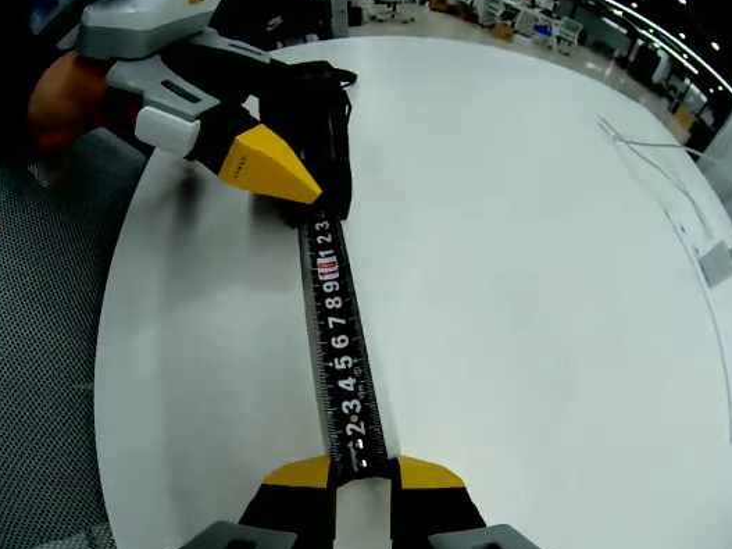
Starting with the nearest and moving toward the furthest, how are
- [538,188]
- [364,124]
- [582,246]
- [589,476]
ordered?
1. [589,476]
2. [582,246]
3. [538,188]
4. [364,124]

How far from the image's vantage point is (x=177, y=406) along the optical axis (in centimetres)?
12.5

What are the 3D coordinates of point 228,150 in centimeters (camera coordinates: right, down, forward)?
(-5.9, -5.6, 11.2)

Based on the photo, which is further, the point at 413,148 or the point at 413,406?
the point at 413,148

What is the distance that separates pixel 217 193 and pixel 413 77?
0.245m

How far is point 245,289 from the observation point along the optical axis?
158 millimetres

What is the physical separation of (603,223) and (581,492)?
199 mm

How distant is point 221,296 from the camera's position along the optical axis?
15.7 centimetres

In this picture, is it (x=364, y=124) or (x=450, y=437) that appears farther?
(x=364, y=124)

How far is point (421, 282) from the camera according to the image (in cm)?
15.7

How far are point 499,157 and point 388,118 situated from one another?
0.098 m

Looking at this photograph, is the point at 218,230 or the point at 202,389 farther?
the point at 218,230

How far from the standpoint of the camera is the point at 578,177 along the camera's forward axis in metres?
0.205

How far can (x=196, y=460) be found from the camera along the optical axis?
111 millimetres

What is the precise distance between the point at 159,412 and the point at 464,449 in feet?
0.545

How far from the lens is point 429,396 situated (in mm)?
128

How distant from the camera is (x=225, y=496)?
103 millimetres

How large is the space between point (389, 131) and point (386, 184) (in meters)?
0.063

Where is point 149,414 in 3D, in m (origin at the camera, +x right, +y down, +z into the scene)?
(-0.126, 0.076, 0.121)

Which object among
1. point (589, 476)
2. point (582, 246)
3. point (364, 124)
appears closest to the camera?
point (589, 476)

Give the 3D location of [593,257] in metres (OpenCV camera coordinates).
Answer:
(0.163, -0.018, 0.165)

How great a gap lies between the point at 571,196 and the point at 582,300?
9.6 cm

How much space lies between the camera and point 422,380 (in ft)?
0.434
